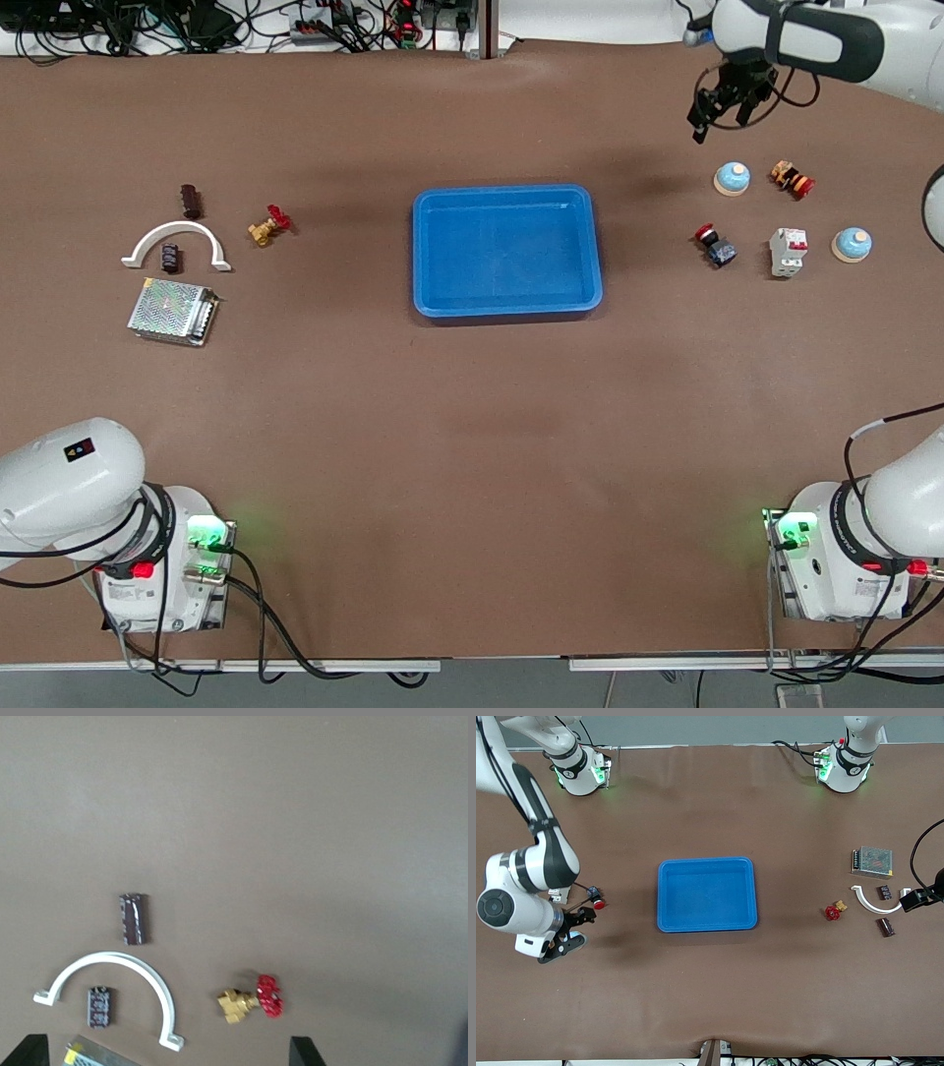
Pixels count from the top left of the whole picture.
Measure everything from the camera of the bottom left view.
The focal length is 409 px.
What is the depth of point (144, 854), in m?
0.509
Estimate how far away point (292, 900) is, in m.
0.496
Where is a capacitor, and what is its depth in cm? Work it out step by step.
Position in the image: (134, 917)
Edges: (132, 893), (134, 944)
Span in pixels = √((134 − 132)² + (944 − 893)²) = 51 px
True span ≈ 6.3 cm
Distance from the camera = focal length × true span ÷ span in pixels = 409 × 6.3 ÷ 51 = 50.5 cm
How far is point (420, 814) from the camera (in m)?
0.470
